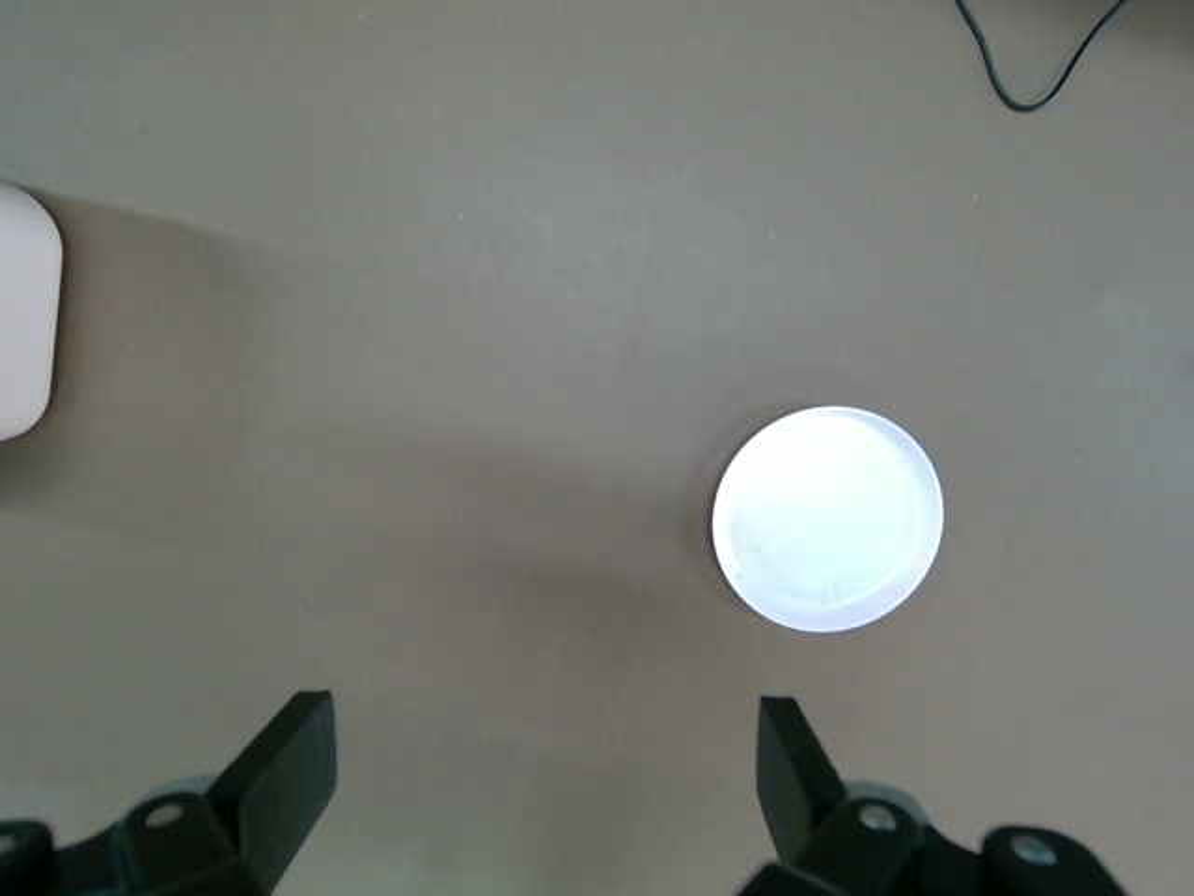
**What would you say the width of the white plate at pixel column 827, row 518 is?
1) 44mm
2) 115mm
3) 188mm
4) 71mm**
3

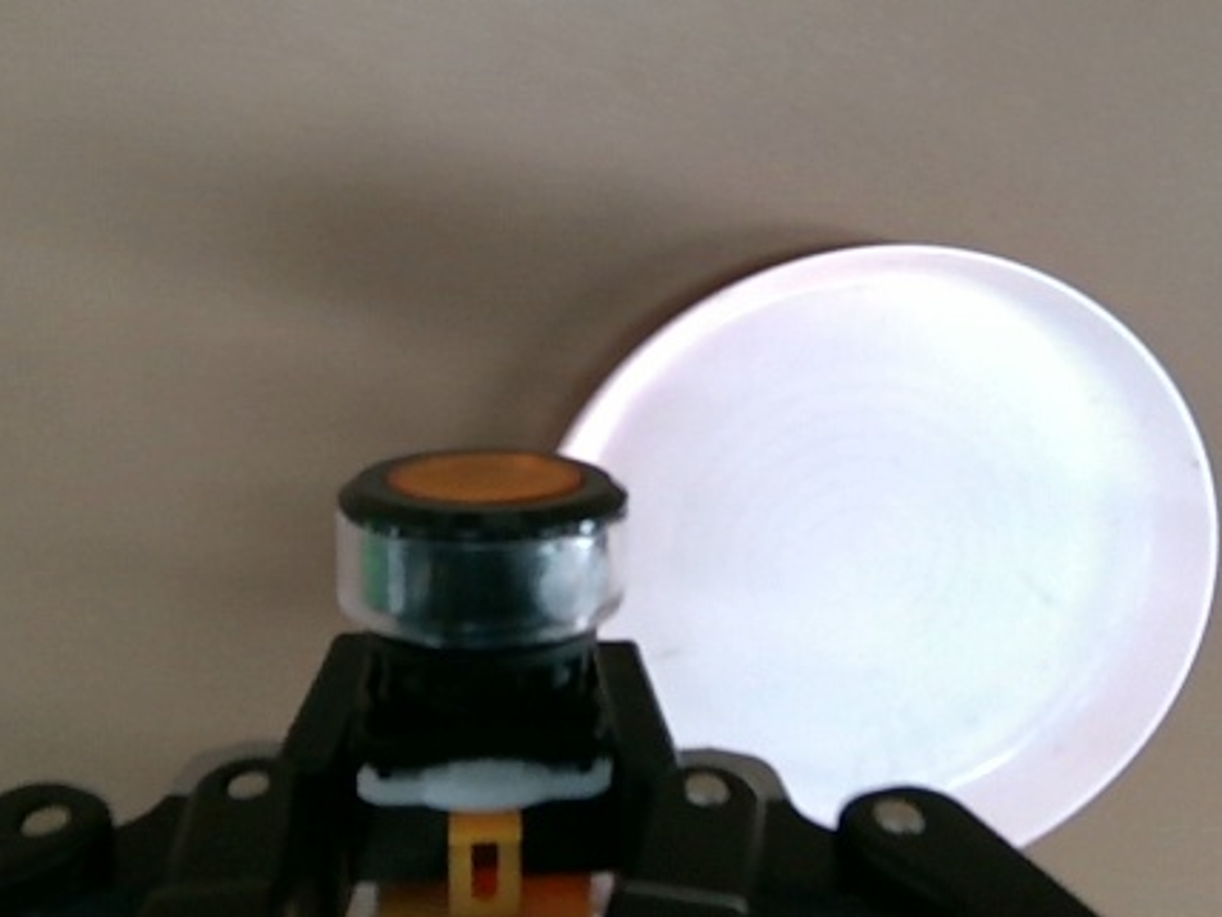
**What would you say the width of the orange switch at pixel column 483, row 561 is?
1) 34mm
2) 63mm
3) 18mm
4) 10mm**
1

